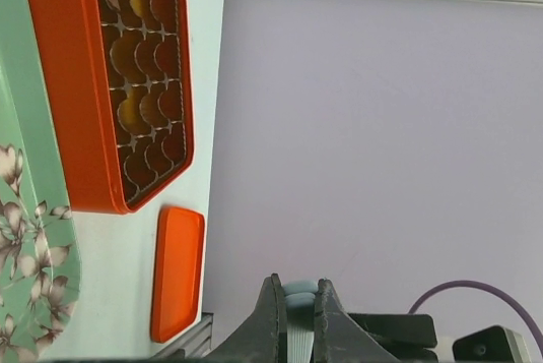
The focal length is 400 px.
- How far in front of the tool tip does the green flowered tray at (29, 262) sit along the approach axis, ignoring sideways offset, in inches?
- about 3.2 inches
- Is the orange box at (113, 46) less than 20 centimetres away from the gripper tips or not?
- no
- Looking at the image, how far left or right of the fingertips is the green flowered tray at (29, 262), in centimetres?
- left 19.3 centimetres
